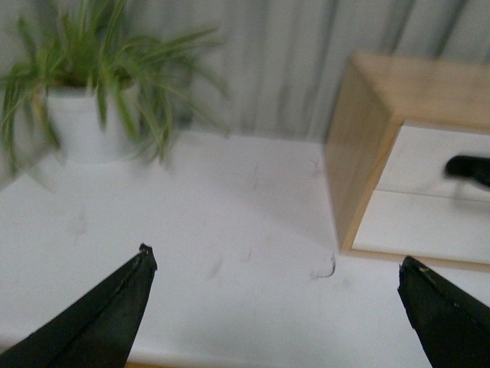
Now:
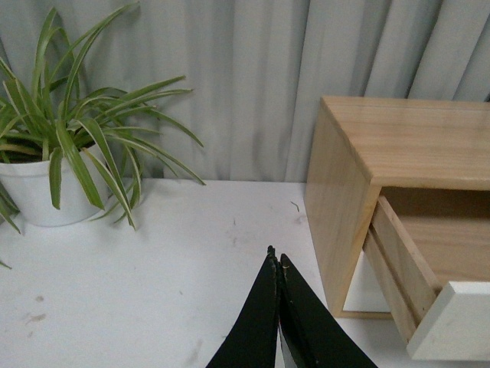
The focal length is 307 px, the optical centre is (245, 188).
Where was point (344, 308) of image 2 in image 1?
[354, 246]
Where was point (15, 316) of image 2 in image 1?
[62, 229]
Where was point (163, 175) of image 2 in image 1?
[190, 127]
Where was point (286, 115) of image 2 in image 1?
[313, 72]
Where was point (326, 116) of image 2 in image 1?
[352, 71]
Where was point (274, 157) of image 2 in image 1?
[297, 115]
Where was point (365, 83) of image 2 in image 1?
[395, 43]
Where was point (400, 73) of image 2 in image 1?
[432, 34]
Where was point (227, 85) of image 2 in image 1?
[258, 39]
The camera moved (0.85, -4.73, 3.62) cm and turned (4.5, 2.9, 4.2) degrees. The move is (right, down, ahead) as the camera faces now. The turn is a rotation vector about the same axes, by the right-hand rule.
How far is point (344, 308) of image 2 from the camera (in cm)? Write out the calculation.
Same point in image 1: (354, 246)
Lens distortion: small
Without the rotation = (354, 246) rotated by (-4.5, -2.9, -4.2) degrees = (343, 263)
Shift in y = 263 − 308 = -45 px
Pixels from centre = 263 − 188 = 75 px
Depth = (focal length × move down − pixels from centre × move ahead) ÷ shift = (307 × (-4.73) − 75 × 3.62) ÷ (-45) = (-1452.11 − 271.5) ÷ (-45) = -1723.61 ÷ (-45) = 38.3 cm
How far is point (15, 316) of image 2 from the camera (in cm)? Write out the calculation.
Same point in image 1: (62, 229)
Lens distortion: small
Without the rotation = (62, 229) rotated by (-4.5, -2.9, -4.2) degrees = (42, 270)
Shift in y = 270 − 316 = -46 px
Pixels from centre = 270 − 188 = 82 px
Depth = (focal length × move down − pixels from centre × move ahead) ÷ shift = (307 × (-4.73) − 82 × 3.62) ÷ (-46) = (-1452.11 − 296.84) ÷ (-46) = -1748.95 ÷ (-46) = 38.0 cm
